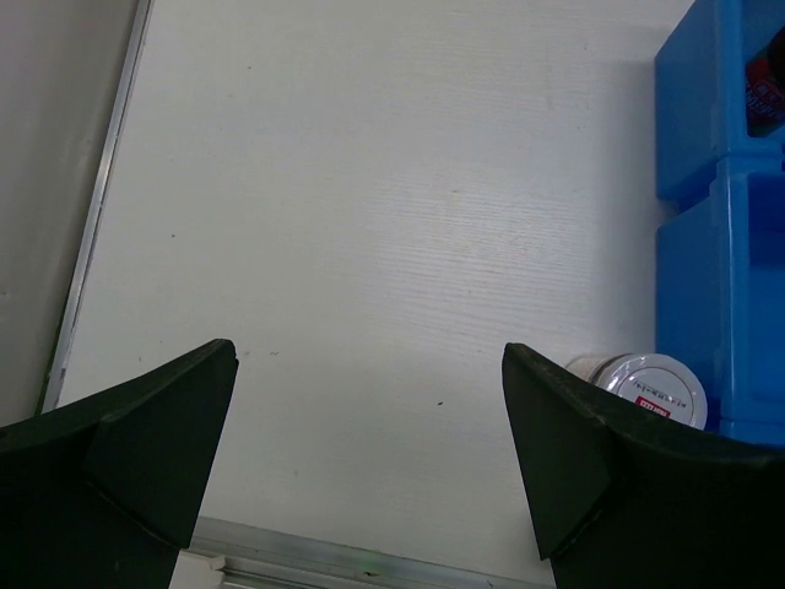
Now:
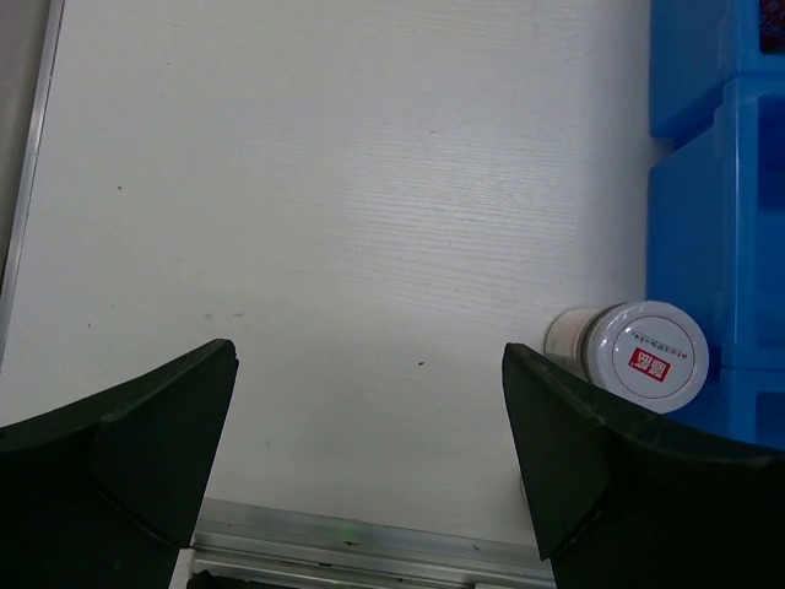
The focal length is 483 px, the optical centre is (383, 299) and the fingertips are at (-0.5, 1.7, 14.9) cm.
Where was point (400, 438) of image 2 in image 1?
[420, 474]
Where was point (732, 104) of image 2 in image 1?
[724, 180]
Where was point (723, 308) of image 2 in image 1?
[721, 363]
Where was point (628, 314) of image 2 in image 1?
[631, 364]
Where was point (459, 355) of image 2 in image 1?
[476, 396]
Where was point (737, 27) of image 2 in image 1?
[727, 112]
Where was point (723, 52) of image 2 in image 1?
[715, 133]
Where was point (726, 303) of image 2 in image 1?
[724, 359]
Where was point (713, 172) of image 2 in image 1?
[710, 238]
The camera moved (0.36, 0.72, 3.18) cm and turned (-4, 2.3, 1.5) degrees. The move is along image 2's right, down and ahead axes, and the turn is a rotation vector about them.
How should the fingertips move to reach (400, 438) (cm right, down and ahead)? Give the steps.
Same point in image 1: (420, 474)
Lens distortion: small
Corrected for the turn = (420, 474) rotated by (4, -2.3, -1.5) degrees = (404, 436)
Parallax in x = 404 - 400 = 4 px, too small to triangulate
Estimated depth ≈ 35.2 cm
Right of the camera = (x - centre x) × depth / focal length = (400 - 383) × 35.2 / 483 = 1.2 cm
Down from the camera = (y - centre y) × depth / focal length = (438 - 299) × 35.2 / 483 = 10.1 cm
Offset = (right, down, depth) - fingertips = (1.2, 10.1, 35.2) - (-0.5, 1.7, 14.9) = (1.7, 8.4, 20.3) cm
Between the fingers? no
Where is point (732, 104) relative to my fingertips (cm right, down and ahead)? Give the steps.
Same point in image 1: (724, 180)
Lens distortion: small
Corrected for the turn = (724, 180) rotated by (4, -2.3, -1.5) degrees = (699, 139)
Parallax in y = 139 - 104 = 35 px
Pixels from centre = 139 - 299 = -160 px
Depth = (focal length × move down - pixels from centre × move ahead) / parallax = (483 × 0.72 - (-160) × 3.18) / 35 = (347.76 - (-508.8)) / 35 = 856.56 / 35 = 24.5 cm
Right of the camera ≈ 18.0 cm
Down from the camera ≈ -10.0 cm
Offset = (right, down, depth) - fingertips = (18.0, -10.0, 24.5) - (-0.5, 1.7, 14.9) = (18.5, -11.7, 9.6) cm
Between the fingers? no
